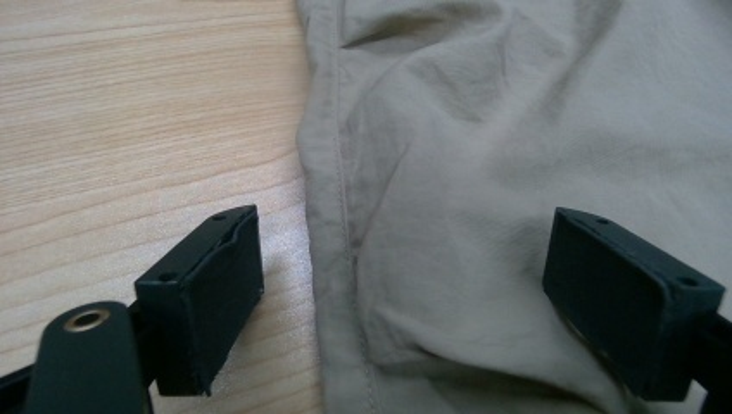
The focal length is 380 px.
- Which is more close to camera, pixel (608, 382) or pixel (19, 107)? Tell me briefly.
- Closer: pixel (608, 382)
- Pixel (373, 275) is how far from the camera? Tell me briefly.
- Roughly 9.0 cm.
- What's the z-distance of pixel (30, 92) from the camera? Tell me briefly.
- Looks like 13.8 cm.
